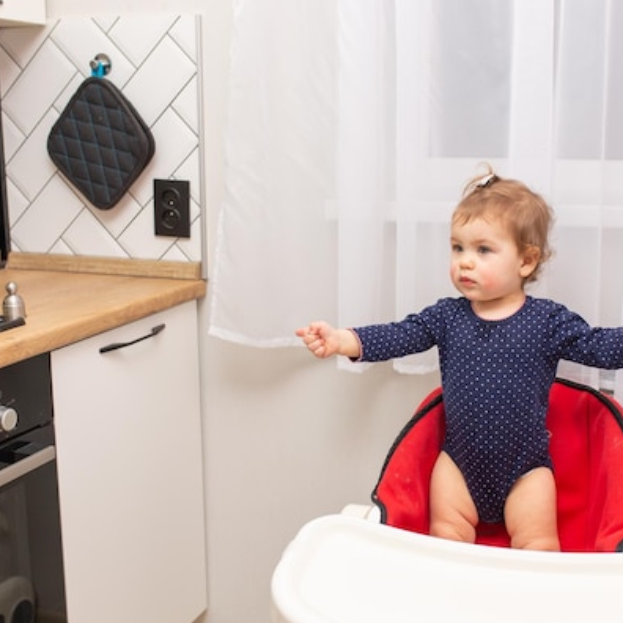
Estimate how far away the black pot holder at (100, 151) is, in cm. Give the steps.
Edges: (64, 108), (138, 178)
Real size: about 21.2 cm
Size in the image = sqrt((138 - 64)^2 + (178 - 108)^2) = 102 px
Focal length: about 950 px
Depth = focal length * real size / size in the image = 950 * 21.2 / 102 = 197.5 cm
